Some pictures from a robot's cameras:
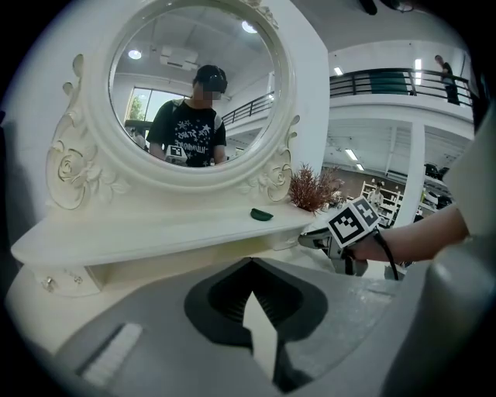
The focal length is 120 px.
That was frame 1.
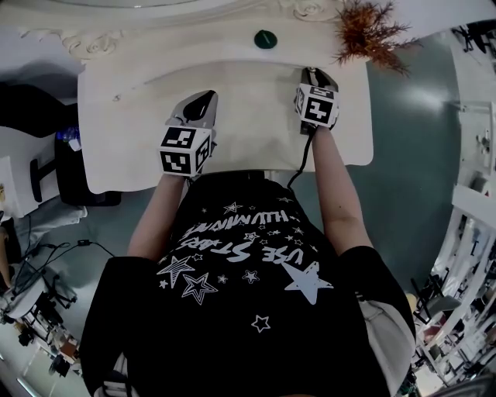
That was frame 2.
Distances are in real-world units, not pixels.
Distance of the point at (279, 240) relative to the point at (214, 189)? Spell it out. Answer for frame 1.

Twenty-one centimetres.

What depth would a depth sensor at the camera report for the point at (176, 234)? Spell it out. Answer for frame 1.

Sixteen centimetres.

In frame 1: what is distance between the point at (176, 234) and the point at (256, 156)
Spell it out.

Twenty-four centimetres.

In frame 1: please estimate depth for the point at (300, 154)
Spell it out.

Forty-two centimetres.

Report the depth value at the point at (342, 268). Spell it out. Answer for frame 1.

Nineteen centimetres.

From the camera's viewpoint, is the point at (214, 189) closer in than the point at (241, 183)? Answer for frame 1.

Yes.

